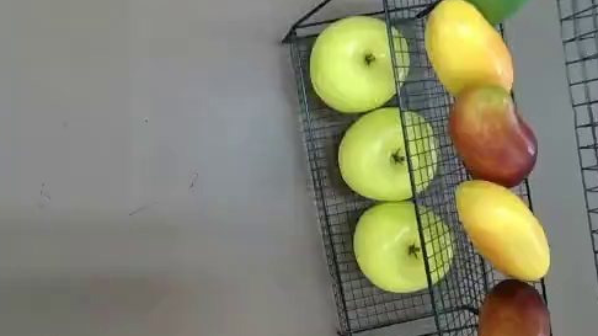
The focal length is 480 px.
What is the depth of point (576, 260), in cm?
64.5
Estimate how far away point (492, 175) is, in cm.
43.6
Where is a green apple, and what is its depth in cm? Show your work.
Location: (390, 250)
Edges: (354, 247), (453, 247)
Size in pixels = 453 - 354 = 99 px
Actual size ≈ 11.1 cm
Distance = focal length * actual size / size in pixels = 480 * 11.1 / 99 = 53.8 cm
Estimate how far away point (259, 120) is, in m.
0.62
